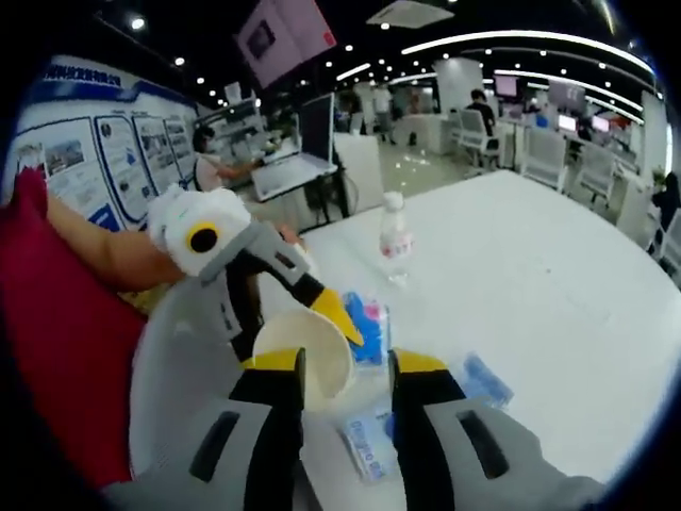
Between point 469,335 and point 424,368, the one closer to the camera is point 424,368.
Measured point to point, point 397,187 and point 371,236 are 244.6 cm apart.
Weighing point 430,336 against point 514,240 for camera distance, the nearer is point 430,336.
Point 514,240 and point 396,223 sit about 37.0 cm from each other.
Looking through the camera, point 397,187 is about 282.8 cm away.
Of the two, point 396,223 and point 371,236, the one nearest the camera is point 396,223.
